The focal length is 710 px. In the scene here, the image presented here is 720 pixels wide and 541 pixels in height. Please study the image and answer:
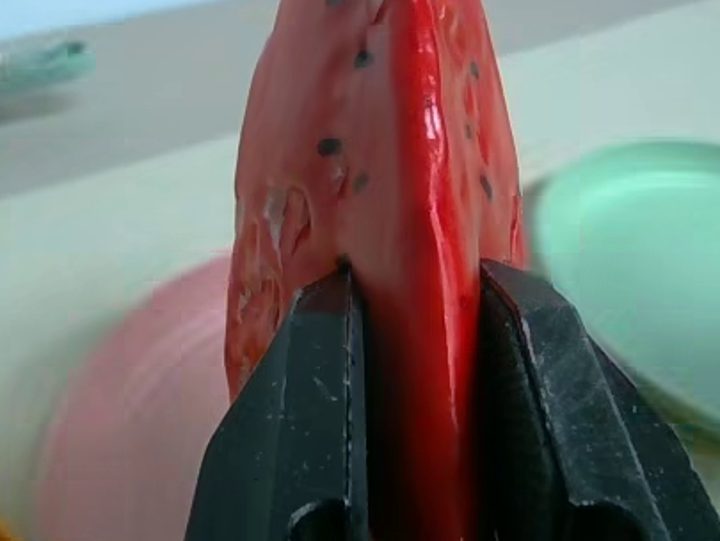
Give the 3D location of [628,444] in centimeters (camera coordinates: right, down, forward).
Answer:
(2.4, 1.6, 6.4)

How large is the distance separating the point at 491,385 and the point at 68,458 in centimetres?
20.2

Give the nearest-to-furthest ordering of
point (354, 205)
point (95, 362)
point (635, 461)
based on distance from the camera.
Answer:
point (635, 461) < point (354, 205) < point (95, 362)

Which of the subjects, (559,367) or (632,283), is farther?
(632,283)

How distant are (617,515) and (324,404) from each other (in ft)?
0.087

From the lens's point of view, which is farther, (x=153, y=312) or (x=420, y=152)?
(x=153, y=312)

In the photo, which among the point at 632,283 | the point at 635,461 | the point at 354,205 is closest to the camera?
the point at 635,461

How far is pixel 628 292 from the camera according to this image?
1.044ft

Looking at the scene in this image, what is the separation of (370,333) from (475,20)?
53 mm

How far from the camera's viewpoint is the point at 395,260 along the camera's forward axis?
7.6cm

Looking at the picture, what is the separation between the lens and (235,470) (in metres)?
0.063

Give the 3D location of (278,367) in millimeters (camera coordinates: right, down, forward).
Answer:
(-8, 9, 69)

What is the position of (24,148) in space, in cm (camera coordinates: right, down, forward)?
(-19.7, -7.2, 40.2)

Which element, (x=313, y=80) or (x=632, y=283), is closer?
(x=313, y=80)

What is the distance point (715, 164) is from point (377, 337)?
0.374 meters

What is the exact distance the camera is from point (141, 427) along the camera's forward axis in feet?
0.824

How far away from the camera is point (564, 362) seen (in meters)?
0.069

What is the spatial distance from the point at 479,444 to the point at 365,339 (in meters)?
0.017

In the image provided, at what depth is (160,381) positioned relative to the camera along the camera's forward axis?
0.267 m

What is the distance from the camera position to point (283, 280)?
110mm

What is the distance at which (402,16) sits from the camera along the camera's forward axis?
8.1 centimetres

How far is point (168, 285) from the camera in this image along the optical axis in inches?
11.36
